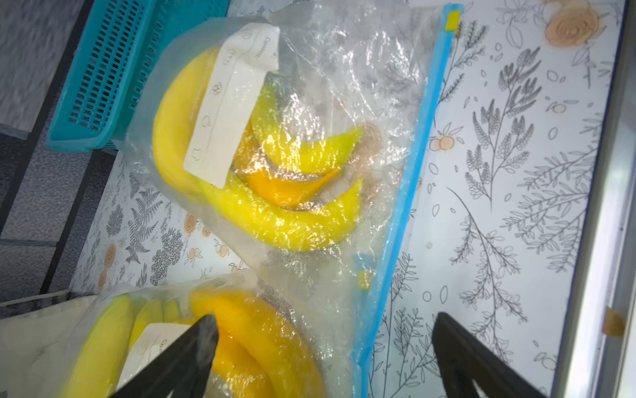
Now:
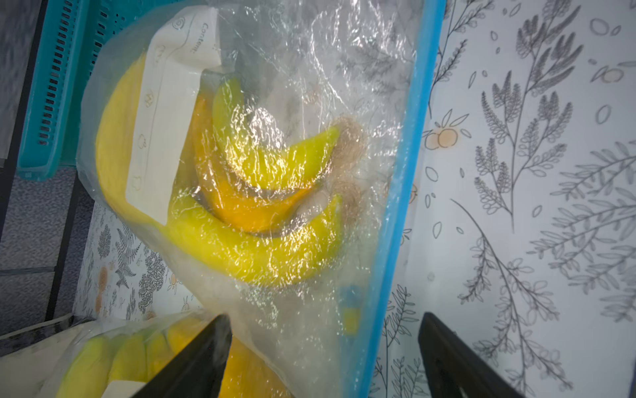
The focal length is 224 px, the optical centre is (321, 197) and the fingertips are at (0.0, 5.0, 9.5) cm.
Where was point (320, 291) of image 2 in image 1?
[339, 257]
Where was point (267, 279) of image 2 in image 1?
[296, 244]
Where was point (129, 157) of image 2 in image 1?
[191, 133]
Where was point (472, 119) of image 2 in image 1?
[465, 131]
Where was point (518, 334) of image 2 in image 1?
[492, 285]
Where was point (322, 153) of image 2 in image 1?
[351, 146]
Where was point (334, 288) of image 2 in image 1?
[352, 254]
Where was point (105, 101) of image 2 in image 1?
[166, 86]
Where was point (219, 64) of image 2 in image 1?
[277, 69]
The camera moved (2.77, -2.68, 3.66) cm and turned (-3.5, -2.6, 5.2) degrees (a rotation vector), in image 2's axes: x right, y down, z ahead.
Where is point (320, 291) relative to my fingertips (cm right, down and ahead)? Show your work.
In image 1: (339, 257)
Lens distortion: small
Without the rotation = (339, 257) rotated by (3.5, 2.6, -5.2) degrees = (354, 241)
Shift in y = 241 - 291 = -50 px
Pixels from centre = 241 - 197 = 44 px
Depth = (focal length · move down - pixels from centre · move ahead) / shift = (224 · (-2.68) - 44 · 3.66) / (-50) = (-600.32 - 161.04) / (-50) = -761.36 / (-50) = 15.2 cm
Right of the camera ≈ -0.1 cm
Down from the camera ≈ 6.0 cm
From the fingertips = (right, down, depth) - fingertips = (-0.1, 6.0, 15.2) - (0.0, 5.0, 9.5) = (-0.1, 1.0, 5.7) cm
Would closing now pinch that exact spot? no
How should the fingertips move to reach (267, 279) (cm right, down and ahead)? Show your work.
In image 1: (296, 244)
Lens distortion: small
Without the rotation = (296, 244) rotated by (3.5, 2.6, -5.2) degrees = (310, 231)
Shift in y = 231 - 279 = -48 px
Pixels from centre = 231 - 197 = 34 px
Depth = (focal length · move down - pixels from centre · move ahead) / shift = (224 · (-2.68) - 34 · 3.66) / (-48) = (-600.32 - 124.44) / (-48) = -724.76 / (-48) = 15.1 cm
Right of the camera ≈ -3.7 cm
Down from the camera ≈ 5.2 cm
From the fingertips = (right, down, depth) - fingertips = (-3.7, 5.2, 15.1) - (0.0, 5.0, 9.5) = (-3.7, 0.2, 5.6) cm
Would closing now pinch that exact spot? no
